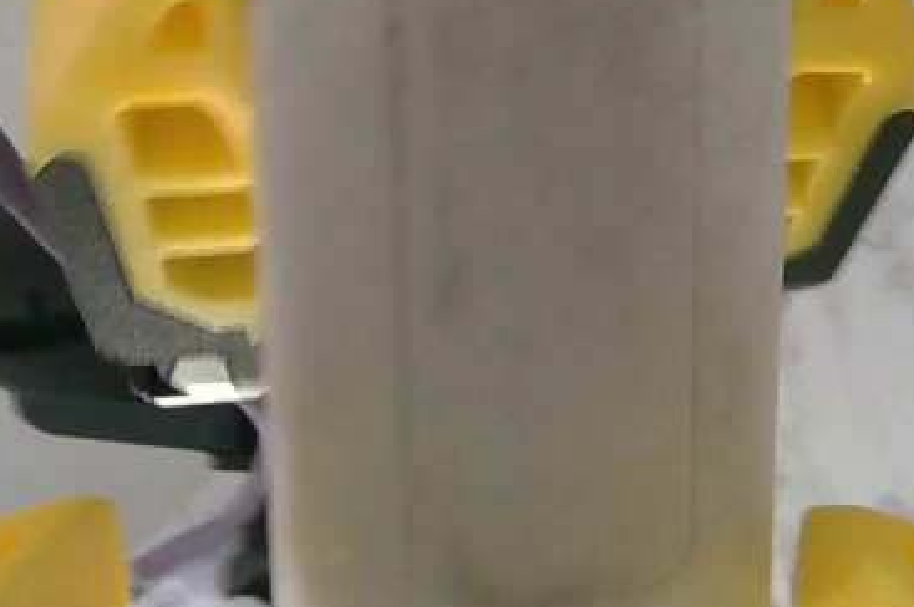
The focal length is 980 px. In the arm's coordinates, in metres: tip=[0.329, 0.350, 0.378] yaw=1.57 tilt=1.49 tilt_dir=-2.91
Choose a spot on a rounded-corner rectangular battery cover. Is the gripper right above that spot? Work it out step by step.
Rounded-corner rectangular battery cover: at (541, 292)
Spot straight below the gripper: (459, 552)
Gap right in the picture ≈ 0.028 m
Gap up in the picture ≈ 0.007 m
Picture right, in the arm's axes = (cos(yaw), sin(yaw)) = (cos(1.57), sin(1.57)) = (0.001, 1.000)
Picture up, in the arm's axes = (-sin(yaw), cos(yaw)) = (-1.000, 0.001)
Move = gap right × picture right + gap up × picture up = 0.028 × (0.001, 1.000) + 0.007 × (-1.000, 0.001) = (-0.007, 0.028) m
New position = tip + move = (0.329, 0.350) + (-0.007, 0.028) = (0.322, 0.378) m
Distance to move = √((-0.007)² + 0.028²) = 0.029 m
Lined up (within 0.02 m)? 0.029 ≥ 0.02, so no
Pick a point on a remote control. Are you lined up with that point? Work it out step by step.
Remote control: at (516, 195)
Spot straight below the gripper: (459, 552)
Gap right in the picture ≈ 0.034 m
Gap up in the picture ≈ 0.011 m
Picture right, in the arm's axes = (cos(yaw), sin(yaw)) = (cos(1.57), sin(1.57)) = (0.001, 1.000)
Picture up, in the arm's axes = (-sin(yaw), cos(yaw)) = (-1.000, 0.001)
Move = gap right × picture right + gap up × picture up = 0.034 × (0.001, 1.000) + 0.011 × (-1.000, 0.001) = (-0.011, 0.034) m
New position = tip + move = (0.329, 0.350) + (-0.011, 0.034) = (0.318, 0.384) m
Distance to move = √((-0.011)² + 0.034²) = 0.036 m
Lined up (within 0.02 m)? 0.036 ≥ 0.02, so no
